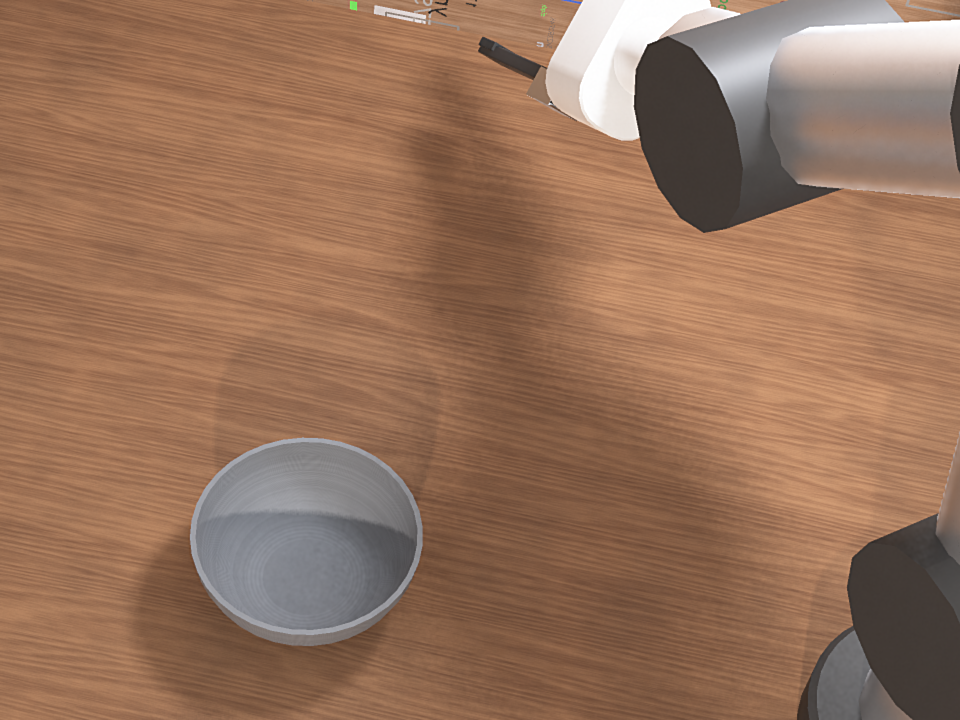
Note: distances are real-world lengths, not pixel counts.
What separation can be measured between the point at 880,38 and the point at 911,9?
471mm

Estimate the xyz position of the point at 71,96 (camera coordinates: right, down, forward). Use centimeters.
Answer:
(-28.2, -18.2, 125.3)

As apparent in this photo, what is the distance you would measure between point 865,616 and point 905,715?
67mm

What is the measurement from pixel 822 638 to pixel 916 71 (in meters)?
0.40

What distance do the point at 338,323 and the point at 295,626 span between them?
8.75 inches

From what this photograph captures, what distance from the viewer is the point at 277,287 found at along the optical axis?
116.4 centimetres

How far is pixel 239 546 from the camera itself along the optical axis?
103.1 cm

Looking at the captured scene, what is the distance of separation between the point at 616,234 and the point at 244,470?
1.080ft

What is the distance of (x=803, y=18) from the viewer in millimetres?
866

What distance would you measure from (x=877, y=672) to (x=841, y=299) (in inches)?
14.14

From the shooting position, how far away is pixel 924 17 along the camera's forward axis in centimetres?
123.6

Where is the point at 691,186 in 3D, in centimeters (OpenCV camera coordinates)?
(10.4, -8.5, 89.0)

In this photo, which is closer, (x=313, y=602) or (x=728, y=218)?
(x=728, y=218)

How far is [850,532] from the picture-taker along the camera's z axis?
3.560ft

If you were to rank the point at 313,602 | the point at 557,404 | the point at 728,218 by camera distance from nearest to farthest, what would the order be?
the point at 728,218, the point at 313,602, the point at 557,404

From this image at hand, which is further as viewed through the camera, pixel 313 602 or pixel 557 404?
pixel 557 404

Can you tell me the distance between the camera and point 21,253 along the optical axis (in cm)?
116.3

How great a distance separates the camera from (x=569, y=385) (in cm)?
113.5

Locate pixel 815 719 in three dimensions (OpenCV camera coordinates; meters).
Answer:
(0.179, 0.192, 0.969)

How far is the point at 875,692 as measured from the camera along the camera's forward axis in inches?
37.29

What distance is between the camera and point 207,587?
3.174 ft

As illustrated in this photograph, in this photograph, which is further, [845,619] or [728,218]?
[845,619]

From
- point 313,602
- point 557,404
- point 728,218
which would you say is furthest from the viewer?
point 557,404
